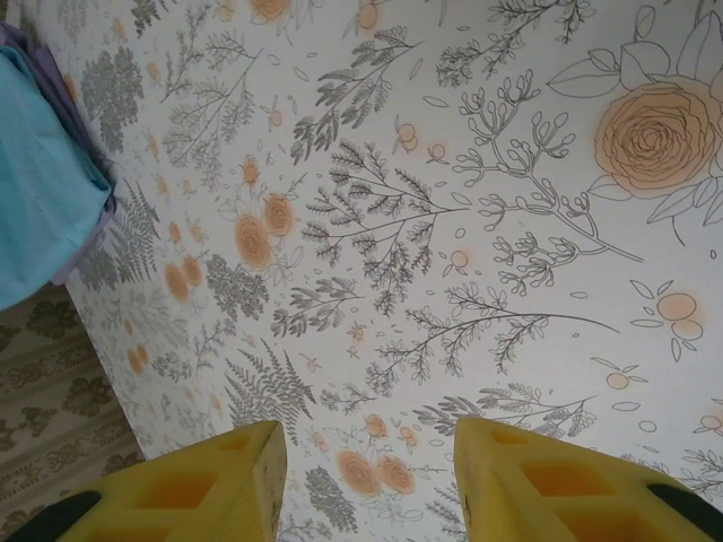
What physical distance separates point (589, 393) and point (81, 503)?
7.99 inches

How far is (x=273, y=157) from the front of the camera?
291 mm

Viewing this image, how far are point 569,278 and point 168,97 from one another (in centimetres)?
32.4

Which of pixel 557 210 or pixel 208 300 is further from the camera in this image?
pixel 208 300

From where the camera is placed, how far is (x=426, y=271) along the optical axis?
0.788 ft

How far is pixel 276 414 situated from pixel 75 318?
0.55 meters

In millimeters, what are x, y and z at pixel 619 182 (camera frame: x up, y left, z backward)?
(34, -99, -170)

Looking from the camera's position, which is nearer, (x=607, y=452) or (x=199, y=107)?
(x=607, y=452)

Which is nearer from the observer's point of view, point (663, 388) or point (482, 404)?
point (663, 388)

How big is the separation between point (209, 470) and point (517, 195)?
0.558ft

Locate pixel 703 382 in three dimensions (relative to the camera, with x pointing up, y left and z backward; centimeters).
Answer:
(-4.4, -13.3, -17.1)

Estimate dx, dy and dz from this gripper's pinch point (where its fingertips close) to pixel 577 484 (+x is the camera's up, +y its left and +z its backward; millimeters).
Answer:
(1, -33, 23)

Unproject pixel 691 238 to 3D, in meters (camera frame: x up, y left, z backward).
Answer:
(0.012, -0.120, -0.160)

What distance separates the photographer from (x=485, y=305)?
22.3 centimetres

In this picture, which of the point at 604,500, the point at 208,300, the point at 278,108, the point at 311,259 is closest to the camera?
the point at 604,500

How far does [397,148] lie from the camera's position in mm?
229

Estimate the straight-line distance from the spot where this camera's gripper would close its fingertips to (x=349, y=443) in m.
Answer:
0.26

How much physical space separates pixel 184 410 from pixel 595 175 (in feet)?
1.65

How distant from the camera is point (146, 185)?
1.363 ft

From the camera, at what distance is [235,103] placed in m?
0.30

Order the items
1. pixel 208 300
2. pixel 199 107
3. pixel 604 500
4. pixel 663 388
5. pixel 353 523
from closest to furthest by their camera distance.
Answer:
pixel 604 500
pixel 663 388
pixel 199 107
pixel 353 523
pixel 208 300

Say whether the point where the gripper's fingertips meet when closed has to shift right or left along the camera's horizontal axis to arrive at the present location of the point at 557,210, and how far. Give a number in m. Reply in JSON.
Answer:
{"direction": "right", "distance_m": 0.081}

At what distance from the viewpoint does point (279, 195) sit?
0.978 feet

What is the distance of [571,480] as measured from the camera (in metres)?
0.07

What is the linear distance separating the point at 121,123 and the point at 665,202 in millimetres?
436

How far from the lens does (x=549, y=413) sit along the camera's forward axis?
21.8 centimetres

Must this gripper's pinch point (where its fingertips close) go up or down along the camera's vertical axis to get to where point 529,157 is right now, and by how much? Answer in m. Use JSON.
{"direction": "up", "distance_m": 0.084}
